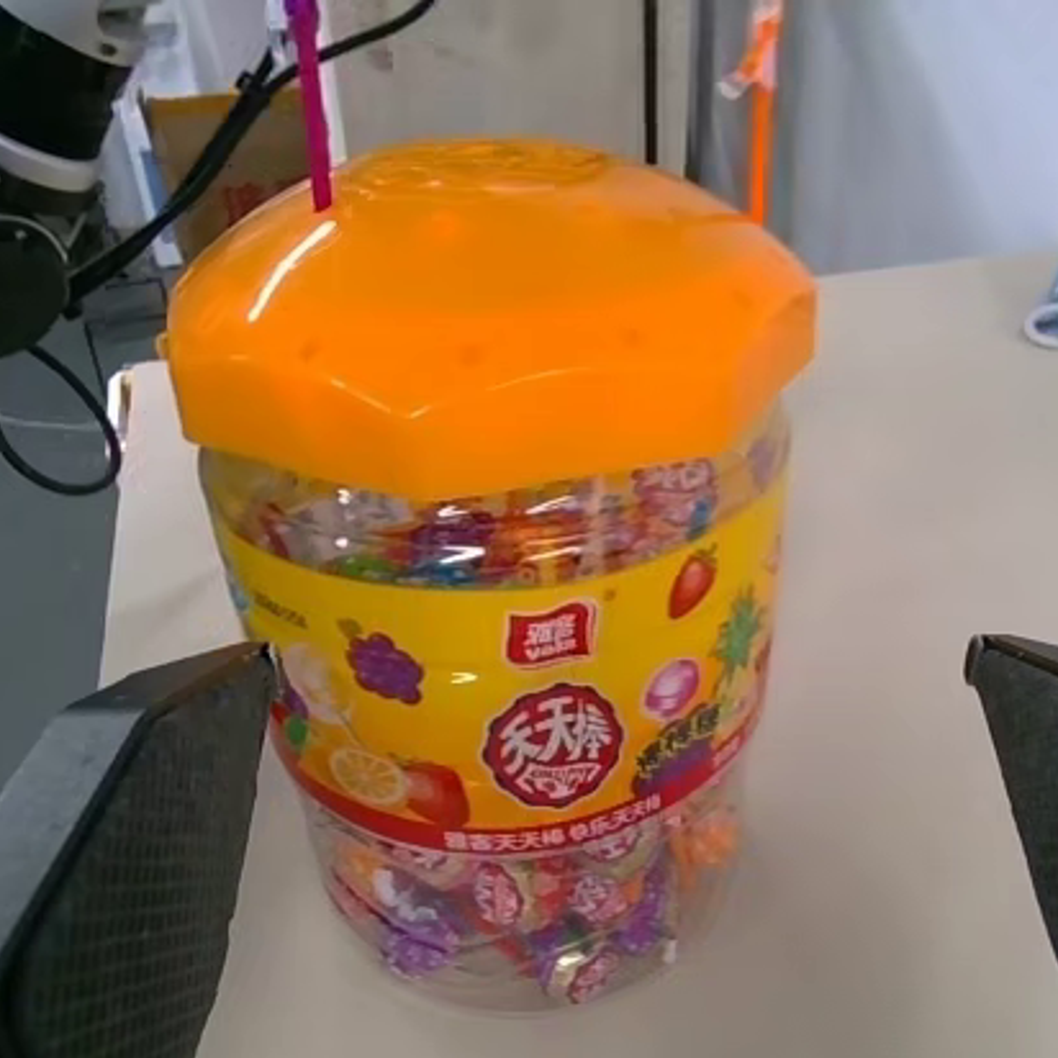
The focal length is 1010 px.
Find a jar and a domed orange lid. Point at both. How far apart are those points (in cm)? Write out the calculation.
Jar: at (476, 391), depth ≈ 17.0 cm
Domed orange lid: at (504, 314), depth ≈ 17.5 cm
Offset in the image plane ≈ 1.5 cm
Depth offset = 17.5 − 17.0 = 0.5 cm
Total distance = √(offset in the image plane² + depth offset²) = √(1.5² + 0.5²) = 1.6 cm
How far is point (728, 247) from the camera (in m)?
0.202
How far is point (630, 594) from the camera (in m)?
0.194
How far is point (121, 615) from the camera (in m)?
0.417
